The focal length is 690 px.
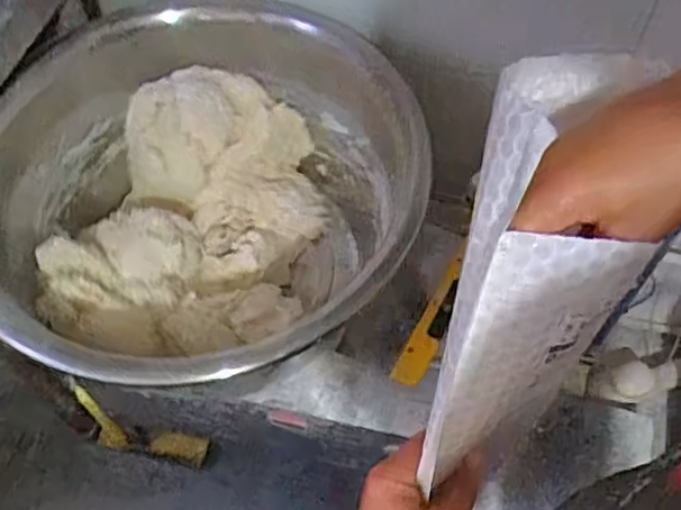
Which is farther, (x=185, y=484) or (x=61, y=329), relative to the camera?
(x=185, y=484)

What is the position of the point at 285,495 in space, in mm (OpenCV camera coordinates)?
(-104, 459, 1316)

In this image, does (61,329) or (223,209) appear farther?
(223,209)

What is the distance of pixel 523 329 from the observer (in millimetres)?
309

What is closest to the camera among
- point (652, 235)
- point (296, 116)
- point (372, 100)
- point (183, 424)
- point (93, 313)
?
point (652, 235)

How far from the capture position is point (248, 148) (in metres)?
0.973

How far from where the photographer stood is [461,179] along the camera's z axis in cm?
95.5

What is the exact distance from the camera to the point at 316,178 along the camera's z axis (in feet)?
3.696

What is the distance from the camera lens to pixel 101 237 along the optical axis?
3.117ft

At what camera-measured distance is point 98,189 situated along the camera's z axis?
1.056 m

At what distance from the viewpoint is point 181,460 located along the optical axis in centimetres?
127.9

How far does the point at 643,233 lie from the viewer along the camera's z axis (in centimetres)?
29.3

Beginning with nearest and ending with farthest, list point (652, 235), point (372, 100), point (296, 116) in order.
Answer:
point (652, 235) < point (372, 100) < point (296, 116)

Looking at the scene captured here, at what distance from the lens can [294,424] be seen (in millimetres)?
978

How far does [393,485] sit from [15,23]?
76.7 centimetres

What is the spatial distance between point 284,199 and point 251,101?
0.149 meters

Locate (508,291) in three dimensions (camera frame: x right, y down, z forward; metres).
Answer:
(0.071, 0.016, 0.294)

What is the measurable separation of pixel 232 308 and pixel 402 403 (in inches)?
10.43

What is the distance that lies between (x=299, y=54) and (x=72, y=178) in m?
0.385

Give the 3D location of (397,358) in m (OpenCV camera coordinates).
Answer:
(0.076, 0.140, 0.929)

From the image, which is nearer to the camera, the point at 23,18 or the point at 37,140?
the point at 23,18

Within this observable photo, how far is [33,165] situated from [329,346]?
19.19 inches

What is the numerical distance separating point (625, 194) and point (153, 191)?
2.775 feet
